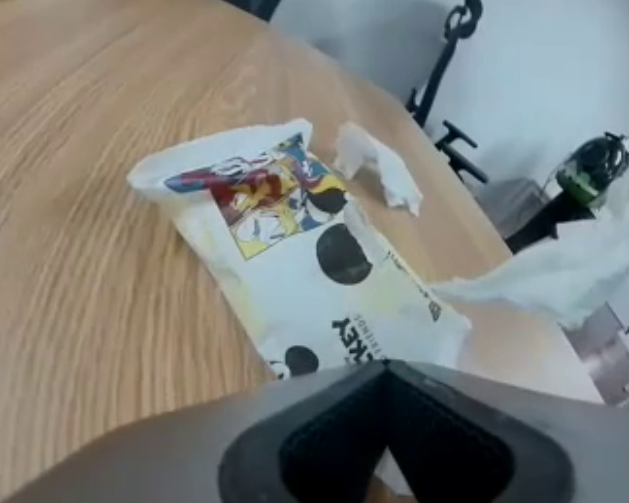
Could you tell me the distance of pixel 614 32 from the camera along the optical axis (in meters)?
0.988

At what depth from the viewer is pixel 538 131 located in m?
1.645

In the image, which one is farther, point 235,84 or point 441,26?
point 441,26

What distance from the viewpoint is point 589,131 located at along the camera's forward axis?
163.6 cm

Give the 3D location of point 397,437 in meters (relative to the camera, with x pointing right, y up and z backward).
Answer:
(0.027, -0.069, -0.096)

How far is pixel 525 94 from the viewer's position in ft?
4.655

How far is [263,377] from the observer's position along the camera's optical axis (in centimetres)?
11.1

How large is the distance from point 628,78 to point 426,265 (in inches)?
112.77

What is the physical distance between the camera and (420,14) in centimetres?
109.2

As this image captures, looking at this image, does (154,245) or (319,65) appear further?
(319,65)

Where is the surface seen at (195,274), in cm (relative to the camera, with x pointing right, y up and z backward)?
(-5.1, -1.0, -12.6)

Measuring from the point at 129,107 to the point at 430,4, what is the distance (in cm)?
155.2

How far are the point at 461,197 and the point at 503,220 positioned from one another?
2.172 metres

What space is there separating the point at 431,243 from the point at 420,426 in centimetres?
19.1

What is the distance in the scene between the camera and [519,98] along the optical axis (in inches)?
56.92

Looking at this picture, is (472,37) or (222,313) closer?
(222,313)

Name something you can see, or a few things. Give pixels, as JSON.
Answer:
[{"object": "white wipe", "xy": [560, 276]}]

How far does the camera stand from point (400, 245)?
0.721ft
